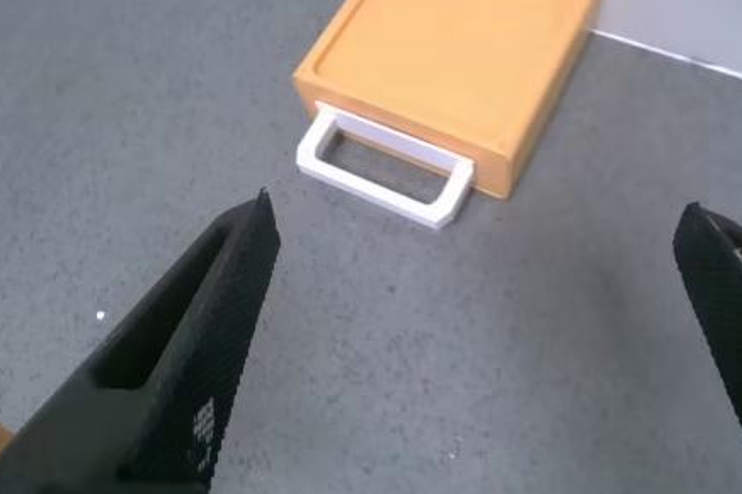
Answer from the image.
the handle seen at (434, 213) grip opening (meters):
0.063
